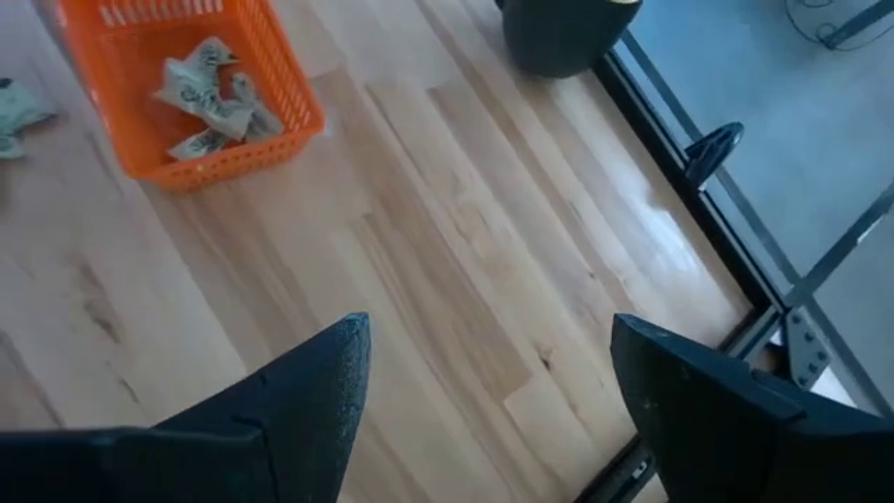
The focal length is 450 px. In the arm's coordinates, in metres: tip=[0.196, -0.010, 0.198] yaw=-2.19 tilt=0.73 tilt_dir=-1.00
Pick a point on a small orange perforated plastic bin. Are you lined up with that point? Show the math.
Small orange perforated plastic bin: at (126, 34)
Going straight down, the gripper lands at: (366, 371)
Gap right in the picture ≈ -0.180 m
Gap up in the picture ≈ 0.220 m
Picture right, in the arm's axes = (cos(yaw), sin(yaw)) = (cos(-2.19), sin(-2.19)) = (-0.580, -0.814)
Picture up, in the arm's axes = (-sin(yaw), cos(yaw)) = (0.814, -0.580)
Move = gap right × picture right + gap up × picture up = -0.180 × (-0.580, -0.814) + 0.220 × (0.814, -0.580) = (0.283, 0.019) m
Target = tip + move = (0.196, -0.010) + (0.283, 0.019) = (0.479, 0.009) m
Length of the move = √(0.283² + 0.019²) = 0.284 m
Lined up (within 0.02 m)? 0.284 ≥ 0.02, so no
